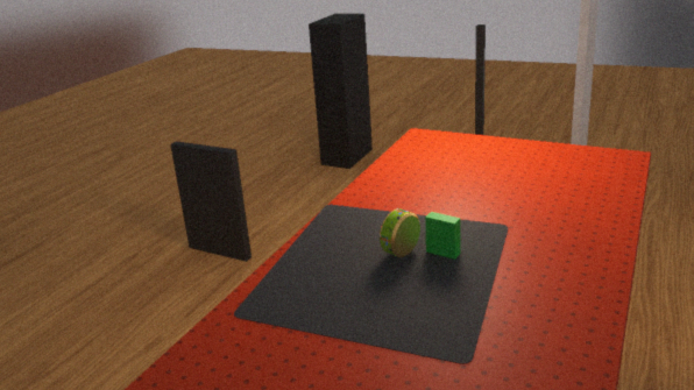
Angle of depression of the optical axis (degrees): 26
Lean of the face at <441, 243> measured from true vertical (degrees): 0
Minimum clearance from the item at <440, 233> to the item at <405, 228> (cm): 1.6
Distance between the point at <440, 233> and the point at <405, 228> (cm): 6.4
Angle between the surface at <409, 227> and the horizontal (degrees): 90
